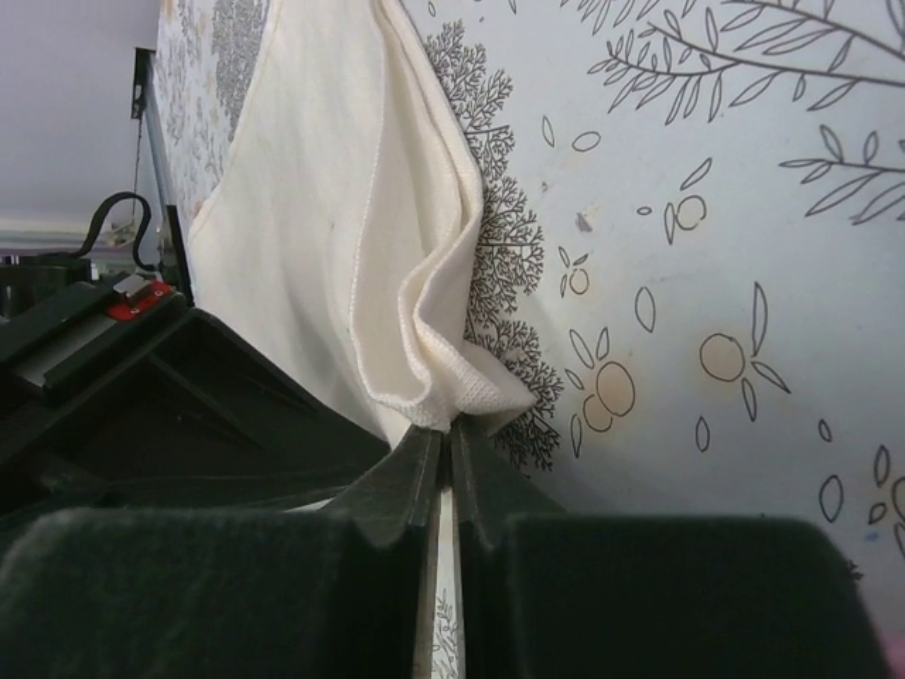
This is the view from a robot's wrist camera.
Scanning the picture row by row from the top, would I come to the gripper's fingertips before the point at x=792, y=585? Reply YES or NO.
YES.

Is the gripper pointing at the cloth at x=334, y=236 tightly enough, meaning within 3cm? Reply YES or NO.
NO

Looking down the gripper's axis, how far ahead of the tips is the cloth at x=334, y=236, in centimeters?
Around 8.7cm forward.

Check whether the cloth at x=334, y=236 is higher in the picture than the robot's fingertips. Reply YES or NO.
YES.

